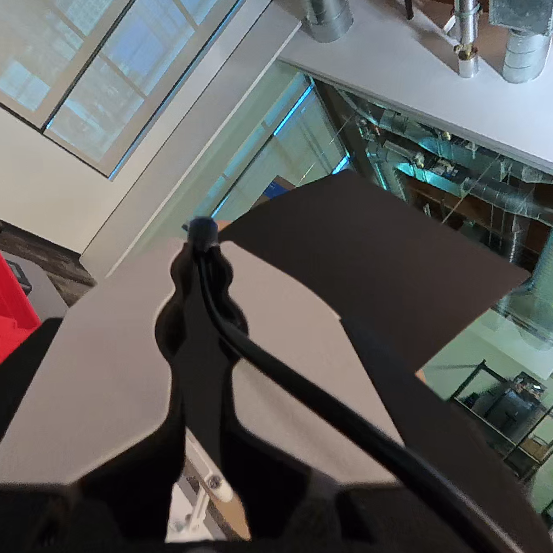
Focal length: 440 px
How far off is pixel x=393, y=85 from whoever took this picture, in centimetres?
317.4

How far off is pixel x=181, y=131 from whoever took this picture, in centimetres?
365.4

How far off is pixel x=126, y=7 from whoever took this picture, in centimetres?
289.3

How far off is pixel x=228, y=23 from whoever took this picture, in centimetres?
347.6

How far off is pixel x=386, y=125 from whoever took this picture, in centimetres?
416.3

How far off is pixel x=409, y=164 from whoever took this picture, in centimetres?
472.2

